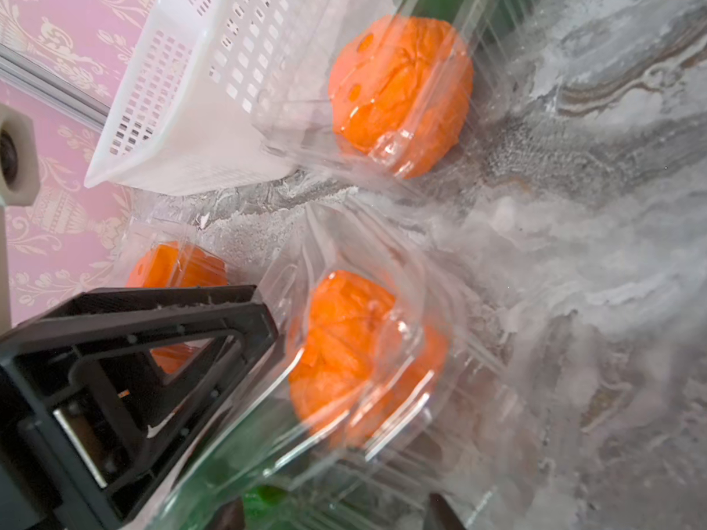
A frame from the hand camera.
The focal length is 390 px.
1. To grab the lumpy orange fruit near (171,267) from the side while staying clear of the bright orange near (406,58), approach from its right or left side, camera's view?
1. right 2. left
2
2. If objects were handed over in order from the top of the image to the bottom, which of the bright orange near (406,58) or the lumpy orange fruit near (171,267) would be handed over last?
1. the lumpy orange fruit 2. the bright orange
1
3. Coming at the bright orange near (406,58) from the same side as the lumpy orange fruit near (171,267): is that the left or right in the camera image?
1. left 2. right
1
